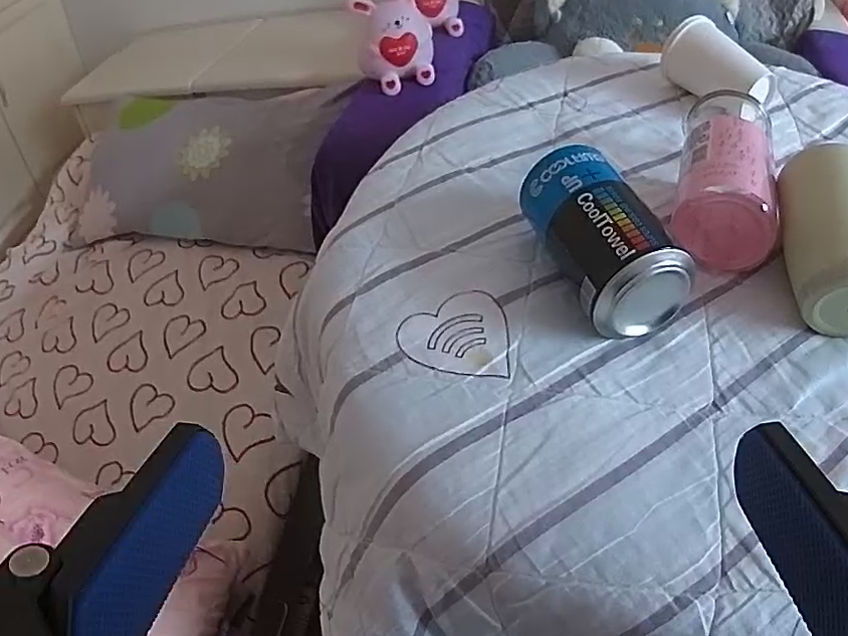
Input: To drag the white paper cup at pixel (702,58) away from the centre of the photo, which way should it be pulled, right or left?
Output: right
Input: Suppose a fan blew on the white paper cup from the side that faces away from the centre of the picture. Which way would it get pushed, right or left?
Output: left
